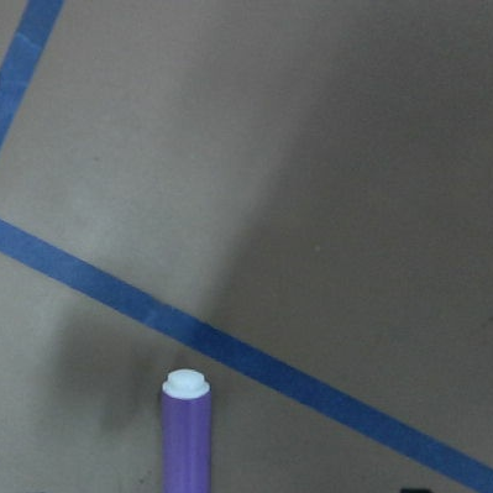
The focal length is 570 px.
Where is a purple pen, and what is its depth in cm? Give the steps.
Pixel: (187, 389)
Edges: (163, 481), (209, 481)
Apparent size = 209 - 163 = 46 px
Real size ≈ 1.5 cm
Depth = focal length · real size / apparent size = 570 · 1.5 / 46 = 18.6 cm
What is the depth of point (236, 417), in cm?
19.6
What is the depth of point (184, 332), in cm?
19.1
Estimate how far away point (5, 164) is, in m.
0.18
